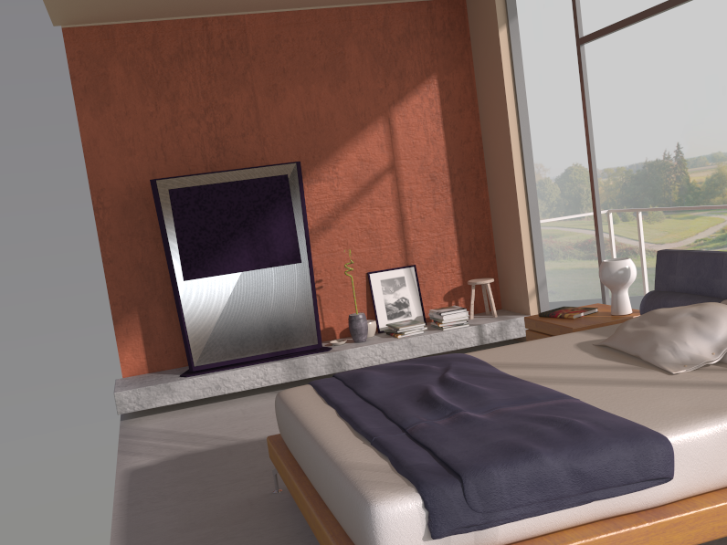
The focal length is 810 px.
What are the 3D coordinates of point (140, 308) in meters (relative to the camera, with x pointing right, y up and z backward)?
(-1.87, -0.30, -6.77)

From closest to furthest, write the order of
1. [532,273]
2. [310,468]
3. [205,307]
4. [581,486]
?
[581,486] → [310,468] → [205,307] → [532,273]

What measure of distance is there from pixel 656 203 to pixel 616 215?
43.1 inches

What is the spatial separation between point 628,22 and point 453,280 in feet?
9.45

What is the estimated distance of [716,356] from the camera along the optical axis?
11.5ft

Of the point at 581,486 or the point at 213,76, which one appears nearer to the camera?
the point at 581,486

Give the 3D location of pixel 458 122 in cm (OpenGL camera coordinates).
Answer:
(86, 137, -744)

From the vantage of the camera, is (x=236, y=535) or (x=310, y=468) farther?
(x=236, y=535)

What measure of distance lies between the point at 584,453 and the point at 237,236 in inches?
171

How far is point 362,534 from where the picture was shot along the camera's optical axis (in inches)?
101

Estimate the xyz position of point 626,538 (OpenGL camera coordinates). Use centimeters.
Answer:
(86, -87, -264)

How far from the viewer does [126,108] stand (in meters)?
6.66

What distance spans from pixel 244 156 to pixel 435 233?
1.86 metres

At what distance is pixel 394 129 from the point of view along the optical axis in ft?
23.9

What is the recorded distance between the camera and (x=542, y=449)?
264cm

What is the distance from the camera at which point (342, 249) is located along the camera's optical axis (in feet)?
23.7

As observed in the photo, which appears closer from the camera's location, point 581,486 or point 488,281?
point 581,486

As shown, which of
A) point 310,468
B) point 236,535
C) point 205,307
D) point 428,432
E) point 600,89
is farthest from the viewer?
point 600,89

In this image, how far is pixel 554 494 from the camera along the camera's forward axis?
2592mm

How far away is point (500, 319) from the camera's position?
7.14 m

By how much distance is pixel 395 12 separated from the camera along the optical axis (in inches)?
285

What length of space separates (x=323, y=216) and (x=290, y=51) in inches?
56.6

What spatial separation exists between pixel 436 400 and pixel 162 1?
428cm
